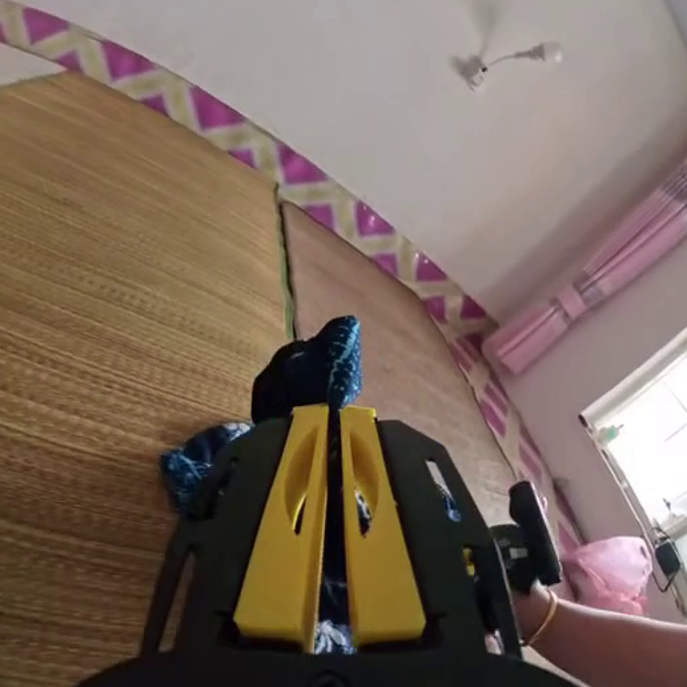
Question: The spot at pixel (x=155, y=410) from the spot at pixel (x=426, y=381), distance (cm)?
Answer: 98.9 cm

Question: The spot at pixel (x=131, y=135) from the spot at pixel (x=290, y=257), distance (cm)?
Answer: 66.3 cm

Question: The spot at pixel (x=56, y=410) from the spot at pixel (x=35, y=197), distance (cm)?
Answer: 46.8 cm

